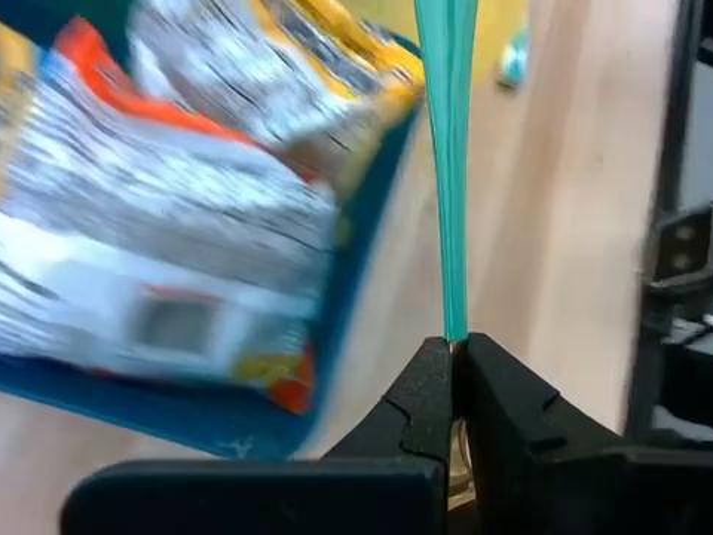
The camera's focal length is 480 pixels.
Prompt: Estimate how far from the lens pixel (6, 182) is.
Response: approximately 0.157 metres

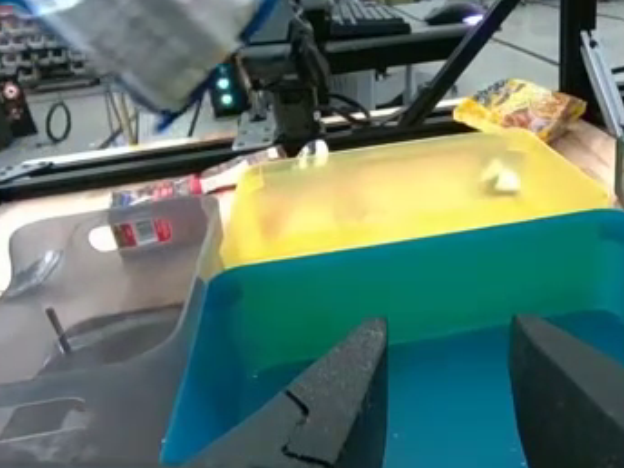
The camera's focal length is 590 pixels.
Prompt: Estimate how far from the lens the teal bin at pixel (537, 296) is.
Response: approximately 0.360 metres

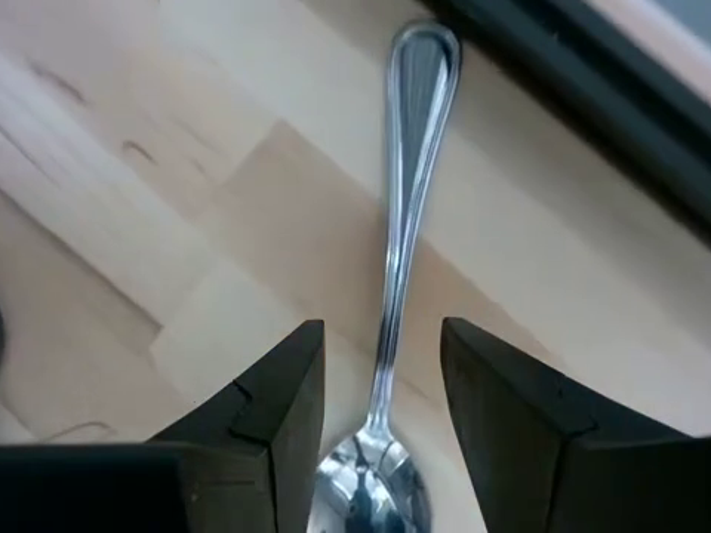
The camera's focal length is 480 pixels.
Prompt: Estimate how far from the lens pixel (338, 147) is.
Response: approximately 0.146 metres

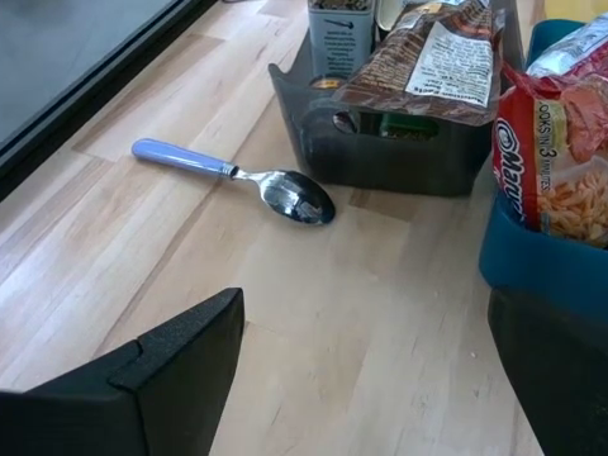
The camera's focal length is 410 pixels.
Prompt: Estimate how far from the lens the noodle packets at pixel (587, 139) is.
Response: approximately 0.148 metres

